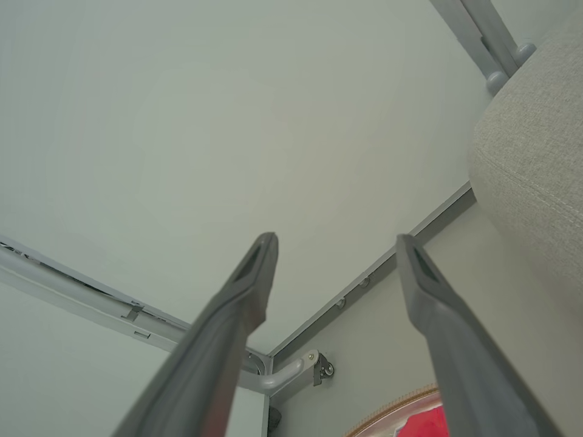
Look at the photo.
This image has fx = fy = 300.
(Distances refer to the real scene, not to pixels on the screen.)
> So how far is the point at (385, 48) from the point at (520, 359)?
23.1 in
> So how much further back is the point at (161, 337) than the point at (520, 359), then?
13.3 in
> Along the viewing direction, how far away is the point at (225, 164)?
25.4 in
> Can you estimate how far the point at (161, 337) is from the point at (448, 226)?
30.7 in
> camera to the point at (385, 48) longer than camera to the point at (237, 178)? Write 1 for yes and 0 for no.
0
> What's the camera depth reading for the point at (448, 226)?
28.8 in
